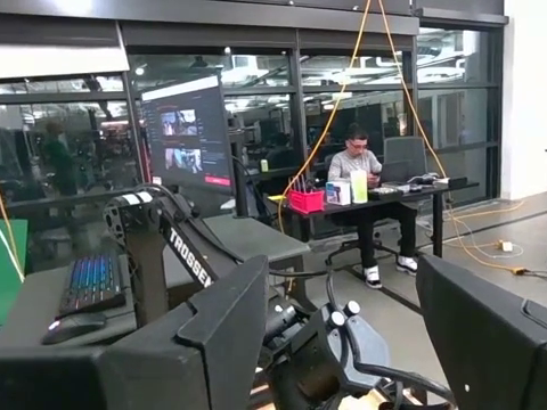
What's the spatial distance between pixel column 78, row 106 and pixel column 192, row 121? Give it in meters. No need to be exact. 2.85 m.
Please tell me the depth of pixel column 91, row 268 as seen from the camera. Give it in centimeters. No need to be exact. 125 cm.
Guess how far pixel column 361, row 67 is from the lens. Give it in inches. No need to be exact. 163 in.
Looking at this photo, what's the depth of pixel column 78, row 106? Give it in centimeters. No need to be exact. 346 cm.
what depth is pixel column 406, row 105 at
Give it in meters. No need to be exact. 4.37 m.
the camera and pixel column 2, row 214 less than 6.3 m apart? Yes.
